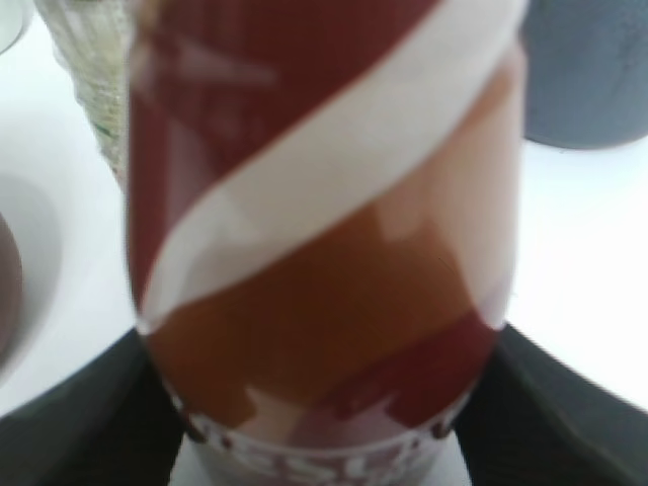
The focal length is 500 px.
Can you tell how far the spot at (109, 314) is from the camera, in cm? The camera sees the spot at (109, 314) at a depth of 14.8 centimetres.
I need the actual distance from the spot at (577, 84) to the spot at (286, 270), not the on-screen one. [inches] Taking depth into account, the spot at (577, 84) and the spot at (286, 270) are 5.9 inches apart.
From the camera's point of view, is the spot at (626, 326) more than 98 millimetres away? Yep.
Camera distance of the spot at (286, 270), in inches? In camera coordinates, the spot at (286, 270) has a depth of 2.7 inches.
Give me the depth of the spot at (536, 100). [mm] In this image, the depth of the spot at (536, 100) is roughly 186 millimetres.
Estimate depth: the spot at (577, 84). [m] The camera sees the spot at (577, 84) at a depth of 0.174 metres.
